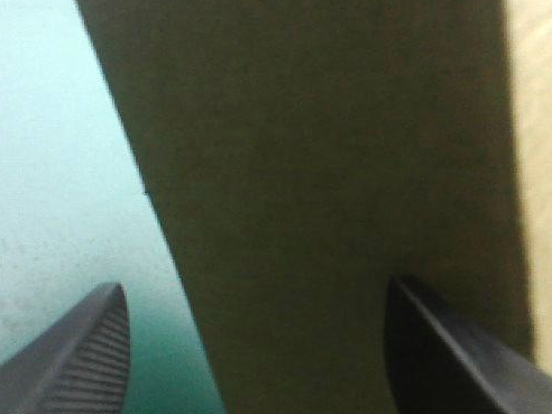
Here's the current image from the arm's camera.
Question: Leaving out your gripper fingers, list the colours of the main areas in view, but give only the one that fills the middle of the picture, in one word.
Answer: Brown

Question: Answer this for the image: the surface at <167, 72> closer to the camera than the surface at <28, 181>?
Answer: yes

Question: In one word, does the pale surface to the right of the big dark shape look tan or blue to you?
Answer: Tan

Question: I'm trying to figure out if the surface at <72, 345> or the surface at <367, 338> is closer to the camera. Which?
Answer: the surface at <72, 345>

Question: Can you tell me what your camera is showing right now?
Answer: I see a blurry close-up of a flat dark brown shape between a pale teal area on the left and a tan area on the right, with two dark gripper fingers at the bottom.

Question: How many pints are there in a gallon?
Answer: Eight pints

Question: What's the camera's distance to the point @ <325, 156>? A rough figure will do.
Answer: around 12 cm

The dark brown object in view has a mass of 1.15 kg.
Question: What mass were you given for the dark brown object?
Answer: The dark brown object has a mass of 1.15 kg.

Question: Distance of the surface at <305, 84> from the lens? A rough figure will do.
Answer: around 11 cm

